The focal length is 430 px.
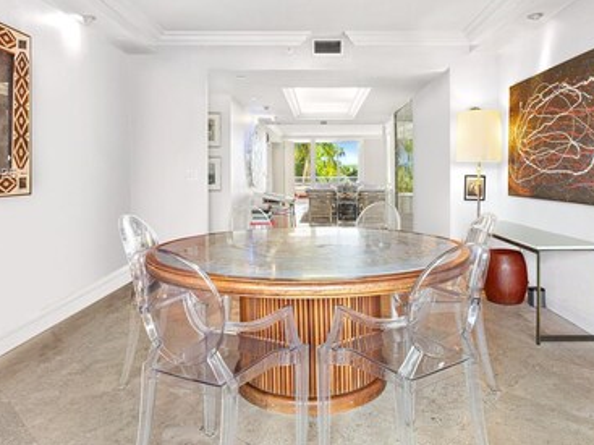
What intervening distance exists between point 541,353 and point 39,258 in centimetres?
346

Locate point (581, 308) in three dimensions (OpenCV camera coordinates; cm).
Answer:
(207, 61, 305)

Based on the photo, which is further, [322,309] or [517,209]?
[517,209]

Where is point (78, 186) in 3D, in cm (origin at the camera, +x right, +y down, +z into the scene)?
(-180, -32, 370)

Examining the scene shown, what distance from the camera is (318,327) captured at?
2.04 metres

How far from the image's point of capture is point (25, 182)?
3021 millimetres

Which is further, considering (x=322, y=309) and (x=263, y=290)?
(x=322, y=309)

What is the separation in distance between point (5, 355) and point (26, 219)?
868 millimetres

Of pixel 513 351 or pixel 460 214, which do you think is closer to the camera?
pixel 513 351

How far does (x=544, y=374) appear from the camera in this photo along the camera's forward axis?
2415mm

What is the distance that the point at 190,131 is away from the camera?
4576 mm

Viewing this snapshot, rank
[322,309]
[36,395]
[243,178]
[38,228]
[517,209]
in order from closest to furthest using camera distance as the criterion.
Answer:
1. [322,309]
2. [36,395]
3. [38,228]
4. [517,209]
5. [243,178]

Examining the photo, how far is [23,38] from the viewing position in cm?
291

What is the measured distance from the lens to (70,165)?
141 inches

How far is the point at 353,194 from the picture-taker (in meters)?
9.45

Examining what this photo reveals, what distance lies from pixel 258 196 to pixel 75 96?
197 inches

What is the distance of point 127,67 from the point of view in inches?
175

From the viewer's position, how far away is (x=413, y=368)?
1.52 metres

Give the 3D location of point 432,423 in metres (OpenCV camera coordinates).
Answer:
(0.62, 0.89, 2.02)

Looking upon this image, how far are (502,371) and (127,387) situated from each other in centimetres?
205

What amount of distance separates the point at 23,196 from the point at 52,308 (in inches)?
34.3

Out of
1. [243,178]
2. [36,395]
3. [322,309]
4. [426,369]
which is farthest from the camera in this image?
[243,178]

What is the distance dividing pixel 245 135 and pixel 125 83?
2.98 meters
